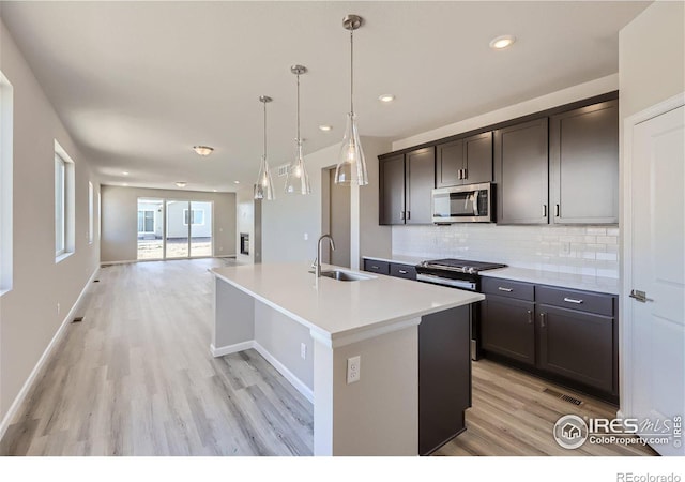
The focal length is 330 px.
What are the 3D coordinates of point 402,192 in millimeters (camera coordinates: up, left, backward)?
(657, -816, -4457)

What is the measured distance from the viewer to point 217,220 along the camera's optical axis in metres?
12.2

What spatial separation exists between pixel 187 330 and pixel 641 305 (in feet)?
14.2

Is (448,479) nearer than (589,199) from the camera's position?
Yes

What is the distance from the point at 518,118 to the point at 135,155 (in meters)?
6.14

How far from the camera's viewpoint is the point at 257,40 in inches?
89.4

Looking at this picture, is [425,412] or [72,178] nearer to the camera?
[425,412]

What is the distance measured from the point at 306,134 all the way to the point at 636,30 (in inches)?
134

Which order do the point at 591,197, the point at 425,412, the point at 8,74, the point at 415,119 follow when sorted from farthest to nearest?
1. the point at 415,119
2. the point at 591,197
3. the point at 8,74
4. the point at 425,412

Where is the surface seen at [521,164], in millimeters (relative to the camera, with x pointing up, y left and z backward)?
(731, -1714, -3156)

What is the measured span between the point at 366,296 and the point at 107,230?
1126cm

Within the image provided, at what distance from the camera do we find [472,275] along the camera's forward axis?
10.7ft

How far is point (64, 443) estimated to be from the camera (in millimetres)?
1973

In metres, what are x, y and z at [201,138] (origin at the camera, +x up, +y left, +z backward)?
(1.50, 2.06, -4.84)

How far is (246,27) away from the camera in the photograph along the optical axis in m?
2.13

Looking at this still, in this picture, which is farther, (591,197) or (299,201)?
(299,201)

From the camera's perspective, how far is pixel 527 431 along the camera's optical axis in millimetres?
2131

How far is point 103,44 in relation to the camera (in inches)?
91.7

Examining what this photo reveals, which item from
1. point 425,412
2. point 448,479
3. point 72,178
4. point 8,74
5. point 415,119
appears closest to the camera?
point 448,479

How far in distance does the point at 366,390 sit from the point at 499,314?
6.58 feet

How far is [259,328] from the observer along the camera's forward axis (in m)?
3.38

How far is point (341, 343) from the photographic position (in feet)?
4.82

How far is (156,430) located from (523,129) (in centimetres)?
383
